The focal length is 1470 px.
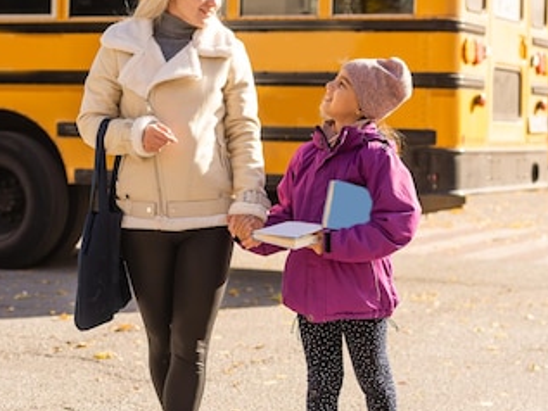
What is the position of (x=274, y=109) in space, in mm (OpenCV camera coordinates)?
(0, -656, 10092)

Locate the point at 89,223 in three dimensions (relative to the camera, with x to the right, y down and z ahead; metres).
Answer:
(-0.58, 0.06, 4.67)

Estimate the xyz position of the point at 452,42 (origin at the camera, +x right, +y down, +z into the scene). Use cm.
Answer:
(119, -109, 979)

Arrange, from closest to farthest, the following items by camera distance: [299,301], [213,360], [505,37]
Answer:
1. [299,301]
2. [213,360]
3. [505,37]

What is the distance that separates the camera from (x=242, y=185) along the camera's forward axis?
4657 mm

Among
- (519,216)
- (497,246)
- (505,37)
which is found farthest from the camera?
(519,216)

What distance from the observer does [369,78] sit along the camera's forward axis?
4.60m

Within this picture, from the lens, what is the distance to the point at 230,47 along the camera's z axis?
471cm

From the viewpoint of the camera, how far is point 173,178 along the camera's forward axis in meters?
4.60

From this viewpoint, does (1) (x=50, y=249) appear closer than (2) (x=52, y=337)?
No

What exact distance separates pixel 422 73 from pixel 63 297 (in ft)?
9.14

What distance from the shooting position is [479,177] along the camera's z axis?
33.3 feet

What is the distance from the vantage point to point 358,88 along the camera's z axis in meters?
4.59

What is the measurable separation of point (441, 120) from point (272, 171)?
3.99 feet

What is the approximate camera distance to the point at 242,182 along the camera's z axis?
183 inches

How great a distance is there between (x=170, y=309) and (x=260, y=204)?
17.5 inches

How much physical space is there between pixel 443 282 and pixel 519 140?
1212 millimetres

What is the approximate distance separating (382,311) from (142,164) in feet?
2.87

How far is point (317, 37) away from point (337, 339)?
18.2 ft

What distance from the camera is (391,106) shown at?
15.2 feet

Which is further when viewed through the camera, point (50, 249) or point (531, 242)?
point (531, 242)

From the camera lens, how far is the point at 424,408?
20.6 feet

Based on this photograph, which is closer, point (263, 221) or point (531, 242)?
point (263, 221)
